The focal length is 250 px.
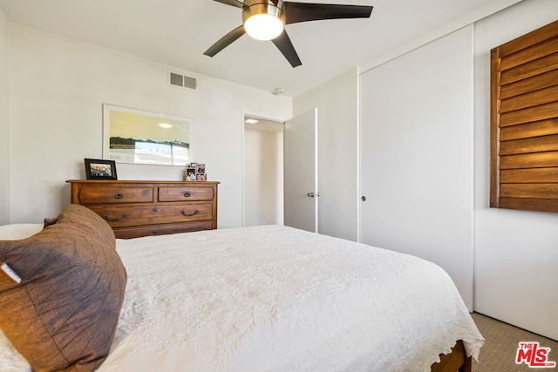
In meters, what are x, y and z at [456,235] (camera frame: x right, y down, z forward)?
(1.62, 0.45, 2.25)

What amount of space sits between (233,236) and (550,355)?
2.26m

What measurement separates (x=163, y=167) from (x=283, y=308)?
2643 millimetres

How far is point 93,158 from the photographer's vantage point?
2.56 m

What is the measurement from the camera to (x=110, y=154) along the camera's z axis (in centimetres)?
262

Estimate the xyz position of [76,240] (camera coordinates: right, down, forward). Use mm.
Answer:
(-580, 155, 702)

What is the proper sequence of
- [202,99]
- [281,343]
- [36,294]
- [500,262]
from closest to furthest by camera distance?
[36,294] < [281,343] < [500,262] < [202,99]

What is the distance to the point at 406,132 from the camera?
261 cm

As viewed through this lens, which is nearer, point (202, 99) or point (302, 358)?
point (302, 358)

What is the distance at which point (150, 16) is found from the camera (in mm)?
2152

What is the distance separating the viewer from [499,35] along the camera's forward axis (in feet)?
6.61

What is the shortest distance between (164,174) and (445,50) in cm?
323

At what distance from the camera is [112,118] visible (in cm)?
265

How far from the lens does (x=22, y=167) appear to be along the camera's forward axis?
225 cm

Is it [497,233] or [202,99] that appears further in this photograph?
[202,99]

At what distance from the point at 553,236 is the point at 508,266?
0.36m

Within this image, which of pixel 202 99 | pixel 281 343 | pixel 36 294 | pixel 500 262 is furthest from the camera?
pixel 202 99

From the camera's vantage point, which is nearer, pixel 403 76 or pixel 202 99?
pixel 403 76

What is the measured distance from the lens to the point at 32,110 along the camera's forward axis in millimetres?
2305

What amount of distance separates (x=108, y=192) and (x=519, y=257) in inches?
136

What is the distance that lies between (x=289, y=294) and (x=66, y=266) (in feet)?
2.14

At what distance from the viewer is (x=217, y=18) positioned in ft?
7.13

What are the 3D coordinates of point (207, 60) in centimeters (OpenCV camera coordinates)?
(-85, -148, 289)
